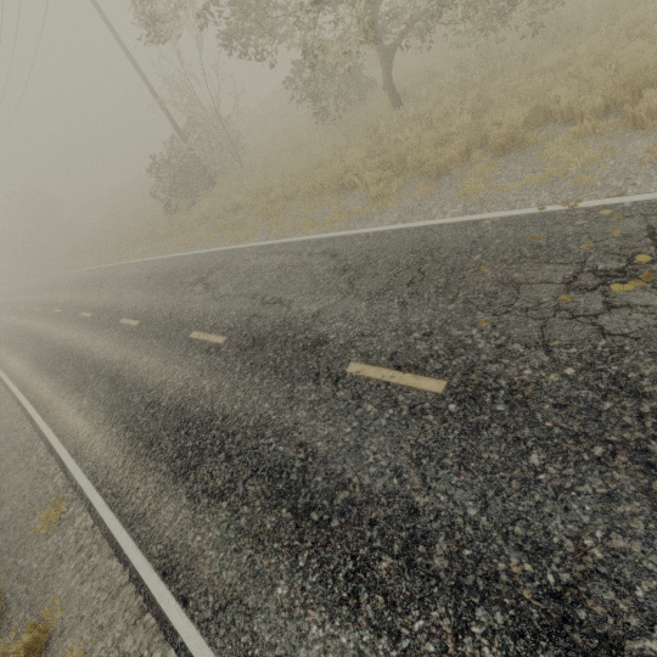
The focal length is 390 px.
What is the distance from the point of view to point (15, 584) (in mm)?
6388

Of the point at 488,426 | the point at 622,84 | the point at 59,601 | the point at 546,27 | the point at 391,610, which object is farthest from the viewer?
the point at 546,27

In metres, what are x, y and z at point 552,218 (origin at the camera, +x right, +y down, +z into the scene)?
(3.34, -1.65, 5.97)

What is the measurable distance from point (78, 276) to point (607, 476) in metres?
26.8

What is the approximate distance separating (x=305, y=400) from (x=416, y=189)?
6.02 m

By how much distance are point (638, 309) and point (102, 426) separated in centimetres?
940

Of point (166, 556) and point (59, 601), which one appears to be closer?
point (166, 556)

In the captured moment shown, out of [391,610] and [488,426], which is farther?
[488,426]

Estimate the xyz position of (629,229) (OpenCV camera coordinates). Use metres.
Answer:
(3.78, -1.25, 5.09)

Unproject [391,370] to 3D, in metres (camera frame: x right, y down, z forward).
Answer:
(0.83, 0.56, 5.25)

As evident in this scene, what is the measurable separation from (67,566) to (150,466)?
1926 millimetres

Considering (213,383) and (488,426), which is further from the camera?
(213,383)

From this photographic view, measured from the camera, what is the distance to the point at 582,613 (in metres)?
2.83

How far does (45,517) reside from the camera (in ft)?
23.3

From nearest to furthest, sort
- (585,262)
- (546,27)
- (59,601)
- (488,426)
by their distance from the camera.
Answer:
(488,426) < (585,262) < (59,601) < (546,27)

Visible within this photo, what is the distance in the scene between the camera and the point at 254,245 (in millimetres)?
11614

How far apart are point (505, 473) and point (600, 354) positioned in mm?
1584

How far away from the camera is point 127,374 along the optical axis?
30.9ft

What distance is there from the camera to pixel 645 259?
15.1ft

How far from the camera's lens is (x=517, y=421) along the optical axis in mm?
3971

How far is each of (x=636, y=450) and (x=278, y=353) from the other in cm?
492

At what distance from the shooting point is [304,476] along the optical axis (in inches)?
188
